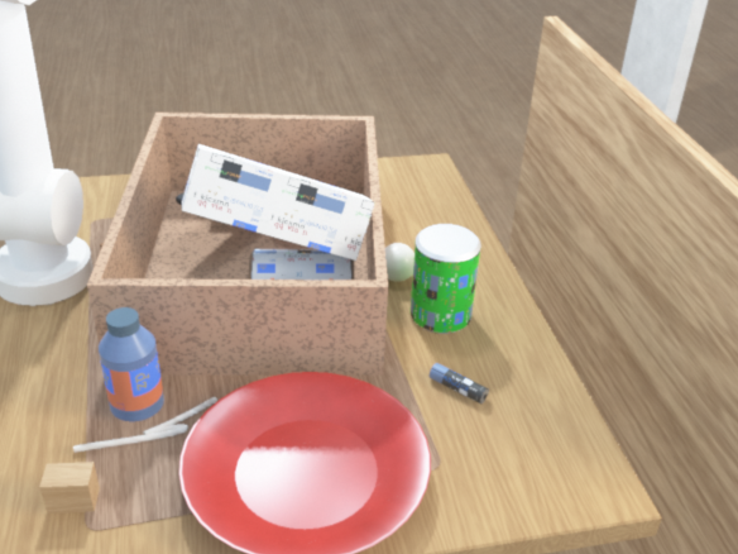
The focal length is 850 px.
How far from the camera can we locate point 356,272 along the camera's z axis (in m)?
1.08

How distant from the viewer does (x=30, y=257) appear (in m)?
1.00

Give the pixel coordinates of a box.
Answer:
(277, 203)

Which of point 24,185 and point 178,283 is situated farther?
point 24,185

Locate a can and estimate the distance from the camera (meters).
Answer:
(444, 278), 0.946 meters

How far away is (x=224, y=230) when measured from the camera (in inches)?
45.43

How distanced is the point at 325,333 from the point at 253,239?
0.939 ft

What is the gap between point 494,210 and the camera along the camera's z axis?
2.76 metres

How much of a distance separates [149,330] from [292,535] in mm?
272

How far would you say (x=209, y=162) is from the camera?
90.7cm

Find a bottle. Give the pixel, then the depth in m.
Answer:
(130, 367), 0.826 m

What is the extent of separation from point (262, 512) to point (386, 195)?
23.49 inches

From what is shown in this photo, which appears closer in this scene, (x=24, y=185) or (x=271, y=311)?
(x=271, y=311)

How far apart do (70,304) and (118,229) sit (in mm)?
146

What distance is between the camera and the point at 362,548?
2.367 feet

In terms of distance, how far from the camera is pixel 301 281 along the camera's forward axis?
86.8 cm

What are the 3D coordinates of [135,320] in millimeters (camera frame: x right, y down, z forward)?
(-223, 42, 819)

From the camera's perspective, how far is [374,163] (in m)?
1.08

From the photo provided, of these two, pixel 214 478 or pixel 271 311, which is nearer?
pixel 214 478

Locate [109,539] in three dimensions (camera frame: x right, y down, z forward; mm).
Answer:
(-228, 230, 753)
